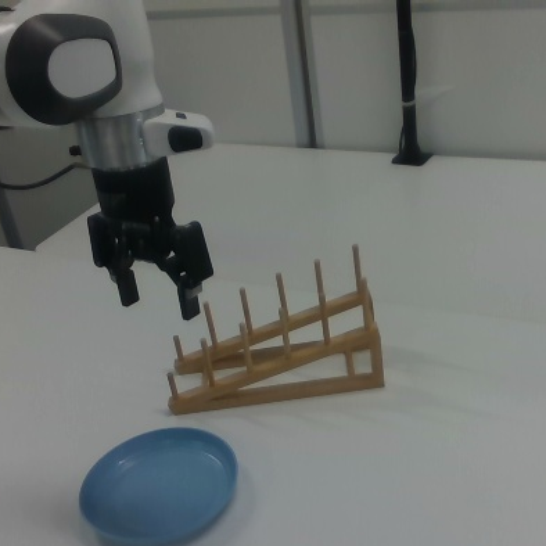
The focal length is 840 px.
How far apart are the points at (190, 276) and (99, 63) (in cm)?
22.1
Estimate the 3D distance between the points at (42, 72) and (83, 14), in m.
0.076
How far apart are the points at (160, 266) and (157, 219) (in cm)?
4.8
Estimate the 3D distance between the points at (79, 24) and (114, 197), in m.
0.169
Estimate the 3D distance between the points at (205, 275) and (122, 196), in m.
0.112
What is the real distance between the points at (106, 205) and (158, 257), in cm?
7.1
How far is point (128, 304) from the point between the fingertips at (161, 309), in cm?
4.4
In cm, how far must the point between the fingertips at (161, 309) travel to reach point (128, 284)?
4.9
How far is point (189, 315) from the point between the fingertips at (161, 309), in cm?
5.0
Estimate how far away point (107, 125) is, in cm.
77.4
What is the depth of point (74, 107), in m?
0.708
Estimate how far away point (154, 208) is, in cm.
82.4
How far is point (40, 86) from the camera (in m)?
0.681
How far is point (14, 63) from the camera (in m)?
0.671
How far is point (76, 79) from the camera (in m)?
0.700
